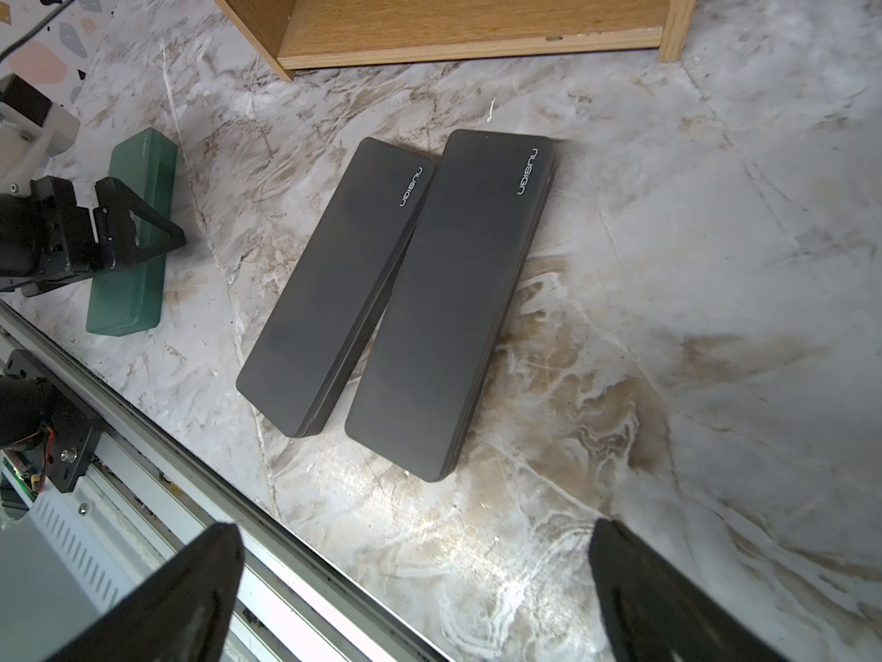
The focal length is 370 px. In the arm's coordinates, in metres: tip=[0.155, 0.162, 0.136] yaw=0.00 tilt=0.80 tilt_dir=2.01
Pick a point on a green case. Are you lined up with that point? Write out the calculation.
Green case: pixel (126, 293)
Spot straight below the gripper: (512, 481)
Gap right in the image ~ -0.341 m
Gap up in the image ~ 0.137 m
Image right, in the arm's axes = (cos(yaw), sin(yaw)) = (cos(0.00), sin(0.00)) = (1.000, 0.000)
Image up, in the arm's axes = (-sin(yaw), cos(yaw)) = (0.000, 1.000)
Move = gap right * image right + gap up * image up = -0.341 * (1.000, 0.000) + 0.137 * (0.000, 1.000) = (-0.341, 0.137) m
New position = tip + move = (0.155, 0.162) + (-0.341, 0.137) = (-0.186, 0.299) m
Length of the move = sqrt((-0.341)**2 + 0.137**2) = 0.367 m
Lined up (within 0.02 m)? 0.367 >= 0.02, so no
